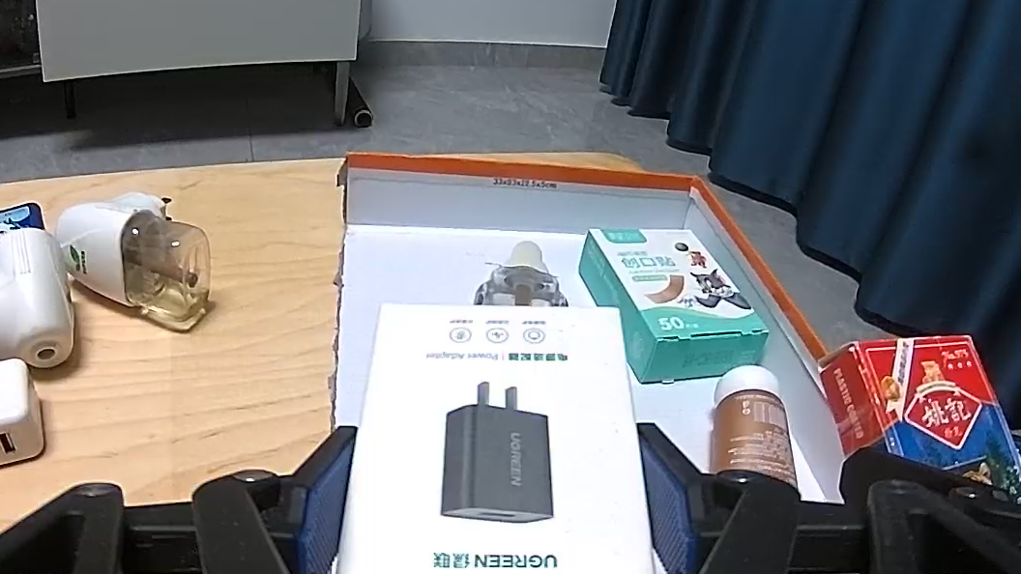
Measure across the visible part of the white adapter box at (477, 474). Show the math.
Real size ≈ 5.4 cm
Opposite edges: (351, 473), (642, 477)
Size in pixels = √((642 - 351)² + (477 - 473)²) = 291 px
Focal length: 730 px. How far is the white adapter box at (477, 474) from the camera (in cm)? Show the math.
Distance = focal length × real size / size in pixels = 730 × 5.4 / 291 = 13.5 cm
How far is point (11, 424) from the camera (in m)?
0.25
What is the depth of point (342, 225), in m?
0.45
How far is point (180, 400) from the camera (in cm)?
31.0
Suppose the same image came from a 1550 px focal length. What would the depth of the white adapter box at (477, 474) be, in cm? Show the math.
Distance = focal length × real size / size in pixels = 1550 × 5.4 / 291 = 28.8 cm
